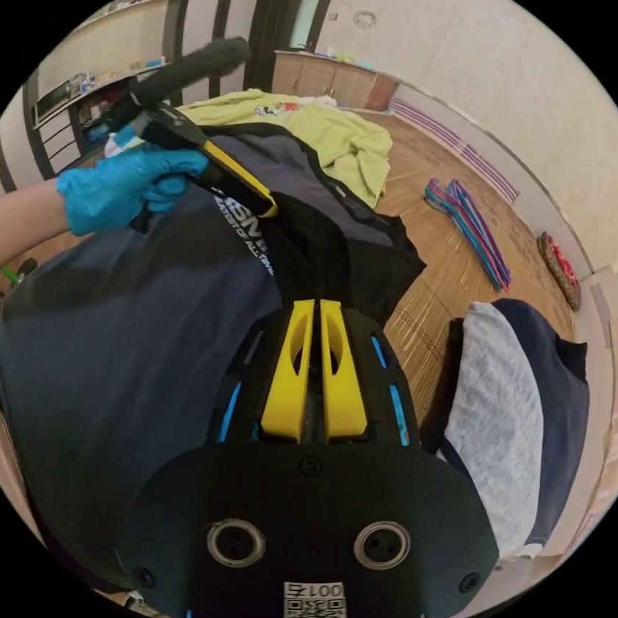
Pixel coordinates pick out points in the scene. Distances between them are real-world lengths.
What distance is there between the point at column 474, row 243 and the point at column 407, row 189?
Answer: 26.9 cm.
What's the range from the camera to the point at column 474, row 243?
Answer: 48.7 cm.
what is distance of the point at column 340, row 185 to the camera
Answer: 38.9 cm.
